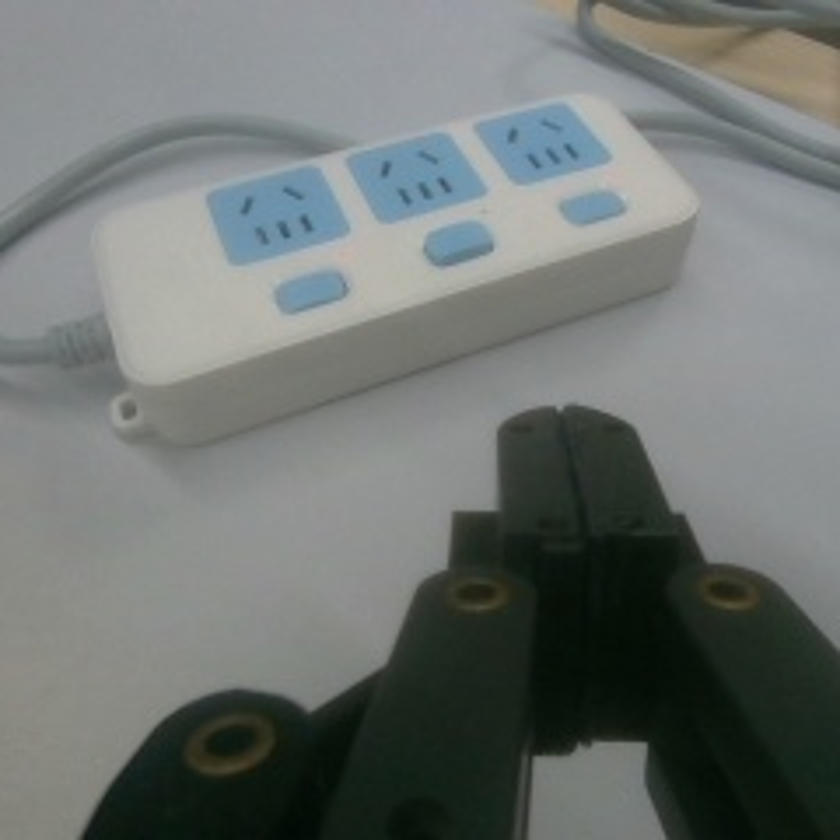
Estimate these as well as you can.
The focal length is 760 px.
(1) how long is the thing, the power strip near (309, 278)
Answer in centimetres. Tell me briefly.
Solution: It comes to about 16.7 cm.
